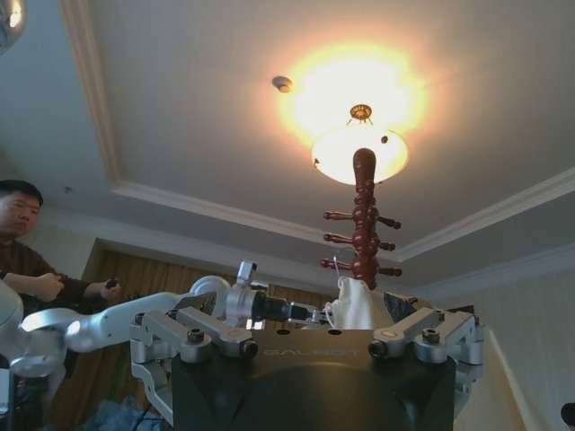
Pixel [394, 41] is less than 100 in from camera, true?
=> Yes
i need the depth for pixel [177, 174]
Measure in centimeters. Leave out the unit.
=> 336
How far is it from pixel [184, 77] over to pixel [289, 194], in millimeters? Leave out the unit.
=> 1551
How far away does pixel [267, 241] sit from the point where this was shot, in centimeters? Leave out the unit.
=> 430
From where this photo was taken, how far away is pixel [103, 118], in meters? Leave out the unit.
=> 2.63
